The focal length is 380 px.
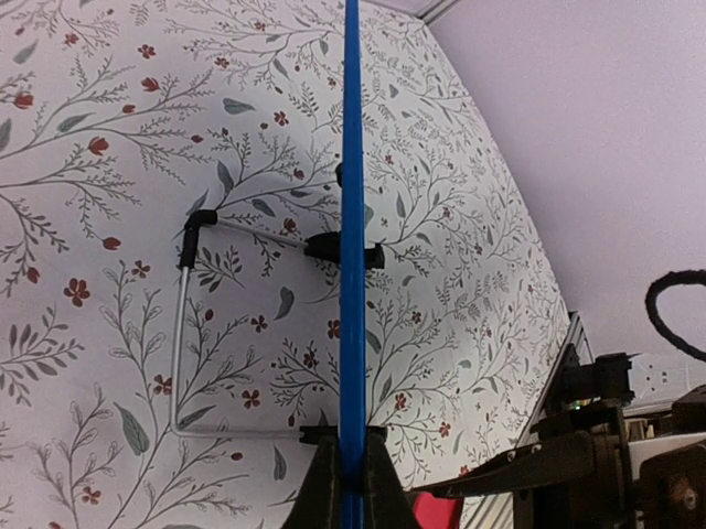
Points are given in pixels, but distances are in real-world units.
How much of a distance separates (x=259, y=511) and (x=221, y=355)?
0.378ft

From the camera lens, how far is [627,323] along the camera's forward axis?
0.64 metres

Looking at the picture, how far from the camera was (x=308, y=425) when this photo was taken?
0.859ft

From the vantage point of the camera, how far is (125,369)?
194mm

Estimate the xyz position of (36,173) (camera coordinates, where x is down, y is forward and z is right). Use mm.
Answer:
(-57, 184, -206)

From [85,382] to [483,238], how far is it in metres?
0.49

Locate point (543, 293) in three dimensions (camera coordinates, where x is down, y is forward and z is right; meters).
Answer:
(0.061, 0.612, 0.347)

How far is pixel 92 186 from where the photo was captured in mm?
209

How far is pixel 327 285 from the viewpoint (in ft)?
1.02

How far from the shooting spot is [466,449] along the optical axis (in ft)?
1.20

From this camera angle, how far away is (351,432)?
81mm

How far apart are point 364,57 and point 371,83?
0.05 metres

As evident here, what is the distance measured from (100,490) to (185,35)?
371 mm

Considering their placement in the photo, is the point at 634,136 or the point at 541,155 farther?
the point at 541,155

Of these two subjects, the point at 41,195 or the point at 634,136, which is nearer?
the point at 41,195

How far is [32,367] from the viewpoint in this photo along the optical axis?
0.16 m

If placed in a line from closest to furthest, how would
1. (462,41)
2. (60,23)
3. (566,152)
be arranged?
(60,23) < (566,152) < (462,41)
